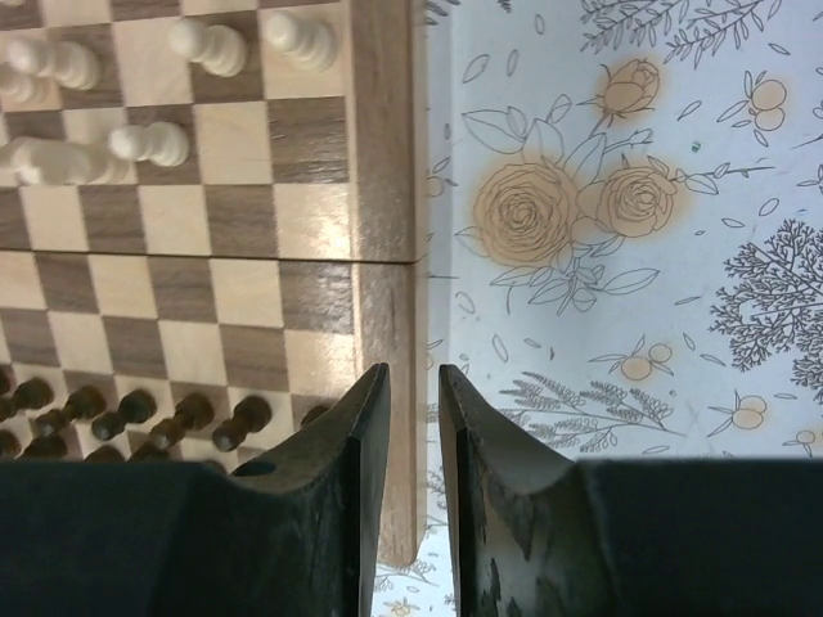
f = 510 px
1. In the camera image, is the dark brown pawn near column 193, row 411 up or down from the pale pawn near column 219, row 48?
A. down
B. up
A
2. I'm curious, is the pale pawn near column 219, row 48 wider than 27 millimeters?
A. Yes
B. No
B
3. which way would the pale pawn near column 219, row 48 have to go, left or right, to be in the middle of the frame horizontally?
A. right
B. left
A
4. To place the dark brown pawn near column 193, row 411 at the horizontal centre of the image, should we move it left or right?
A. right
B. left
A
